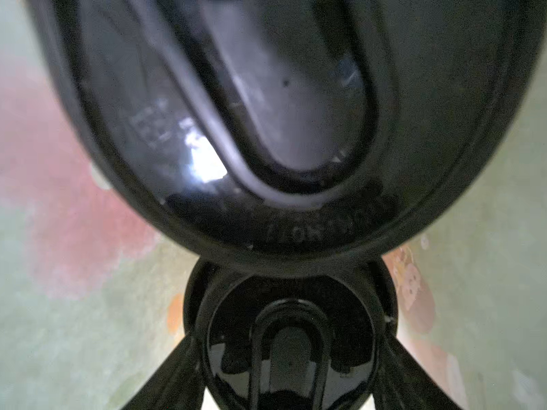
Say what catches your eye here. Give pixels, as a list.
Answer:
- held cup [291, 337]

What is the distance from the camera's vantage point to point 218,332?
0.075 m

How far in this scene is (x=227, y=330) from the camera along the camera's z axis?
7.4 cm

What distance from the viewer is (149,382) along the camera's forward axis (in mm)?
63

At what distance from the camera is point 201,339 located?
0.076 m

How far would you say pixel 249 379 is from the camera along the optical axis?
7.6 cm

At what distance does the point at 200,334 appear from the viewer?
0.249ft

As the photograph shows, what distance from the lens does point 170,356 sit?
2.74 inches
